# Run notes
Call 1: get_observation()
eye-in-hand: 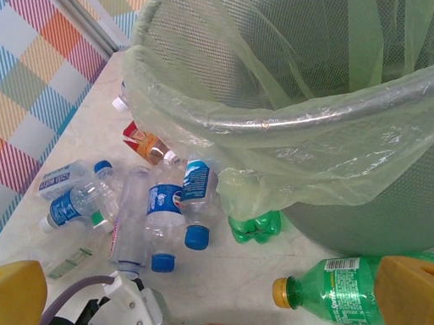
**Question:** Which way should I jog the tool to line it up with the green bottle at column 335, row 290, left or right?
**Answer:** right

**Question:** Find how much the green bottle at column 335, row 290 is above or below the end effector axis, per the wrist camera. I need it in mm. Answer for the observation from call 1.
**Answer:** 170 mm down

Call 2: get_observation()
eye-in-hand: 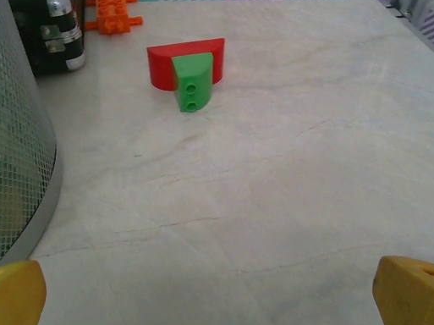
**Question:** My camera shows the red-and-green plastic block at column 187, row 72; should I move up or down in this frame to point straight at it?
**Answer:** up

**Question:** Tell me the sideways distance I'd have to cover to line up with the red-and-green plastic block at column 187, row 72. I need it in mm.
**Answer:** 14 mm left

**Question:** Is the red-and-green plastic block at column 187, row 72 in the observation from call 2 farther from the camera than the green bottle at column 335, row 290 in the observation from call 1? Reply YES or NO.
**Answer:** NO

